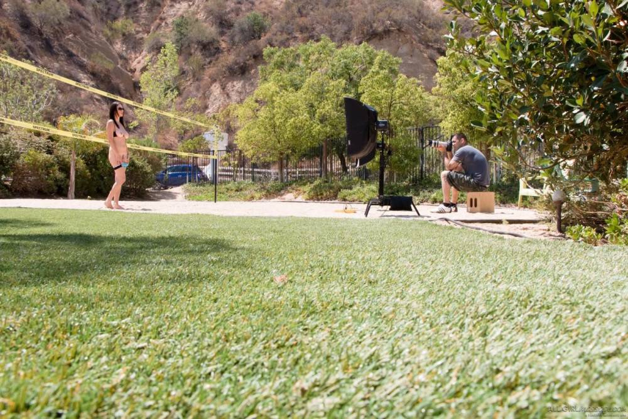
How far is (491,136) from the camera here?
161 inches

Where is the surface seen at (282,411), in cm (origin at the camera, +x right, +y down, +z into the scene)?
(-6, 39, 85)

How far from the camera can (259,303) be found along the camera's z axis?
1596 mm

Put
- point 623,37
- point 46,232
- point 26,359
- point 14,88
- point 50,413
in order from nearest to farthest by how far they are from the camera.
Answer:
point 50,413, point 26,359, point 623,37, point 46,232, point 14,88

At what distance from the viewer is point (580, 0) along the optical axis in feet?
9.62

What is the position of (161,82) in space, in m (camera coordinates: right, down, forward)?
(-11.24, -9.32, 32.66)

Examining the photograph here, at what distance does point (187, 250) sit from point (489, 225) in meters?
4.30

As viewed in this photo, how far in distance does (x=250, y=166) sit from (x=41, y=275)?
75.8 feet

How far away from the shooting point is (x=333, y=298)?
5.51 feet

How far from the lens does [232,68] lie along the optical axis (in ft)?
135

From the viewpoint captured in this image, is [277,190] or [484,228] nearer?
[484,228]

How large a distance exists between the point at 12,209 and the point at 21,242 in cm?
527

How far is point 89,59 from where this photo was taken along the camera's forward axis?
4078 cm

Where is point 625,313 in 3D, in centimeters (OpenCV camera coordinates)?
(95, 32, 136)

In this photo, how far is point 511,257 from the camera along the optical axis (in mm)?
2691

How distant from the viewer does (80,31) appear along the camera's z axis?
137 feet

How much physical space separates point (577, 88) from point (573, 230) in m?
1.26

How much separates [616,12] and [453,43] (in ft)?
4.07

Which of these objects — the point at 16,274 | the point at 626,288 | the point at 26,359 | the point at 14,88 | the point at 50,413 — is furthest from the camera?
the point at 14,88

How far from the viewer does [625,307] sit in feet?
4.64

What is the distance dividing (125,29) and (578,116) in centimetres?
5485

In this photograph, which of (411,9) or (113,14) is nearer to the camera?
(411,9)

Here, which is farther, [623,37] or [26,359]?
[623,37]
